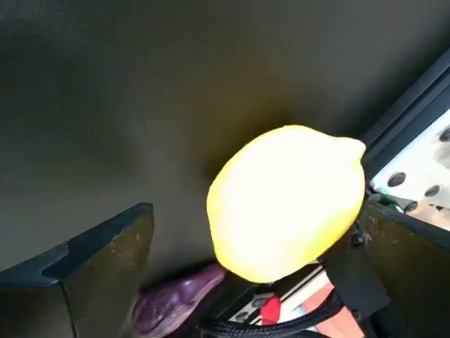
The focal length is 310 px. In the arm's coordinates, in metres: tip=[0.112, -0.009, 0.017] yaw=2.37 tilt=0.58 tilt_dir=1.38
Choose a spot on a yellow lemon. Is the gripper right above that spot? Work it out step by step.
Yellow lemon: at (286, 192)
Spot straight below the gripper: (266, 221)
Error right in the picture ≈ 0.007 m
Error up in the picture ≈ 0.013 m
Picture right, in the arm's axes = (cos(yaw), sin(yaw)) = (cos(2.37), sin(2.37)) = (-0.717, 0.697)
Picture up, in the arm's axes = (-sin(yaw), cos(yaw)) = (-0.697, -0.717)
Move = error right · picture right + error up · picture up = 0.007 · (-0.717, 0.697) + 0.013 · (-0.697, -0.717) = (-0.014, -0.004) m
Target = tip + move = (0.112, -0.009) + (-0.014, -0.004) = (0.098, -0.013) m
Length of the move = √((-0.014)² + (-0.004)²) = 0.015 m
Lined up (within 0.02 m)? 0.015 < 0.02, so yes
